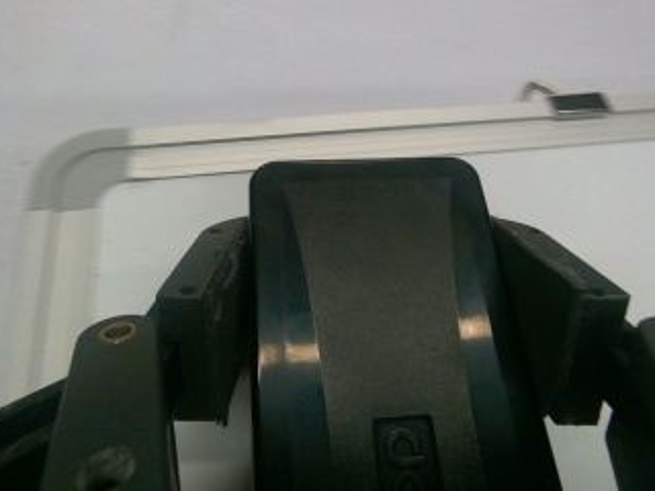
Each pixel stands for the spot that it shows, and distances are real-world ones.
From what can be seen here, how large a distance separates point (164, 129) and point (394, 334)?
9.0 cm

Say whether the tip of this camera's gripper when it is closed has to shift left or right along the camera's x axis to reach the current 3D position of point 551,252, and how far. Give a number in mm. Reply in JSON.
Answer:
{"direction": "right", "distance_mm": 32}

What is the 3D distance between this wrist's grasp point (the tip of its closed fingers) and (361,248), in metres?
0.027

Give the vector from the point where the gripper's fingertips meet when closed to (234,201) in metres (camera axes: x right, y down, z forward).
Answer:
(-0.034, -0.014, 0.010)

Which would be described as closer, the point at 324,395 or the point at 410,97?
the point at 324,395

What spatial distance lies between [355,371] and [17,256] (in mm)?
102

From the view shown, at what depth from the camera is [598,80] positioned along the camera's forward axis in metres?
0.166

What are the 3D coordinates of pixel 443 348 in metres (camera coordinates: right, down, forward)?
(0.020, 0.018, 0.076)

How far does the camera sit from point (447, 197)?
0.091 meters

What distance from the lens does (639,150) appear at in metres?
0.137

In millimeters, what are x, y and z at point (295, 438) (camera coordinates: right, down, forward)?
(-5, 30, 68)

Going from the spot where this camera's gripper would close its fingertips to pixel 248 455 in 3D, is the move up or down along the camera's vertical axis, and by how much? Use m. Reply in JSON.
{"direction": "down", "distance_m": 0.043}

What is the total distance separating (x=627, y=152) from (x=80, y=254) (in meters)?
0.159

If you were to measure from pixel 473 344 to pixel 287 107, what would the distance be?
0.342 ft

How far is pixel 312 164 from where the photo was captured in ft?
0.305

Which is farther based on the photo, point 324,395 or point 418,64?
point 418,64

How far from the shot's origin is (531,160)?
0.436 feet

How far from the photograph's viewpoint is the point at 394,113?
13.3cm

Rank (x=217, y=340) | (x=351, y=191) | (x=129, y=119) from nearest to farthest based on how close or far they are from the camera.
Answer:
(x=217, y=340) < (x=351, y=191) < (x=129, y=119)

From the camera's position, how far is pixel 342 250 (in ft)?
0.275

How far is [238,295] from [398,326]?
0.096 ft

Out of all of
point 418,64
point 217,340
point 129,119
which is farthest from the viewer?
point 418,64

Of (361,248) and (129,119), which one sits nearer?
(361,248)

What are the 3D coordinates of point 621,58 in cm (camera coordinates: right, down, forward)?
(11.3, -7.2, 17.2)

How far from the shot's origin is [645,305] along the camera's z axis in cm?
11.9

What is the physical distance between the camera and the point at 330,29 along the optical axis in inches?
6.62

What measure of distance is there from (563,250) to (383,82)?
9.9 cm
